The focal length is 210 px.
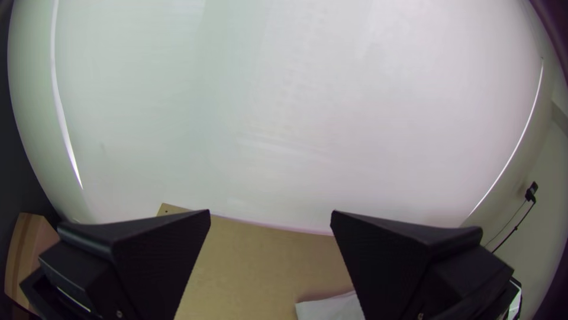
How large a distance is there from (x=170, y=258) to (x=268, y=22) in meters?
0.360

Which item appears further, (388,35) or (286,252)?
(286,252)

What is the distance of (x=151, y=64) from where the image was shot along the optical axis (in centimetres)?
32.1

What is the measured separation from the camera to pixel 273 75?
352 millimetres

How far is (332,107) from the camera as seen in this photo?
0.390m

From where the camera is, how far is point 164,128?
0.408 m

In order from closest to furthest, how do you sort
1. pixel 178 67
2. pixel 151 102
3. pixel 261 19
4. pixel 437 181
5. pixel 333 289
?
1. pixel 261 19
2. pixel 178 67
3. pixel 151 102
4. pixel 333 289
5. pixel 437 181

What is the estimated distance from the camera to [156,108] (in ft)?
1.238

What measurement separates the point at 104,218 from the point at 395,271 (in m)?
0.954

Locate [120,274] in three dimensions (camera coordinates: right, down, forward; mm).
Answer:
(-41, 31, 38)

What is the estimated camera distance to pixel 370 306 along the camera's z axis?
6.2 cm

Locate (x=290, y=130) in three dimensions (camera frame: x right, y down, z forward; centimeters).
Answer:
(3.9, -6.7, 41.9)

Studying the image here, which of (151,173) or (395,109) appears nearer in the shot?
(395,109)

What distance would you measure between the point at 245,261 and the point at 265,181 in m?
0.217

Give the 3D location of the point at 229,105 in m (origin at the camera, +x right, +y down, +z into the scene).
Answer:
(-0.081, -0.112, 0.384)

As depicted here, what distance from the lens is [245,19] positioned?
287 mm

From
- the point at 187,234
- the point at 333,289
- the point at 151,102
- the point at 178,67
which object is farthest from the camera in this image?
the point at 333,289

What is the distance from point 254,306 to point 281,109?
44.2 cm

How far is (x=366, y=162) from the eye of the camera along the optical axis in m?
0.471

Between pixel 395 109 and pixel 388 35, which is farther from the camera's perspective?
pixel 395 109

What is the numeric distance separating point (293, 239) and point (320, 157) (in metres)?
0.269

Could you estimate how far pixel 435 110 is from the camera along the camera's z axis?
38.1cm

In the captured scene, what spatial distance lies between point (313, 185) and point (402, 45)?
1.301 ft
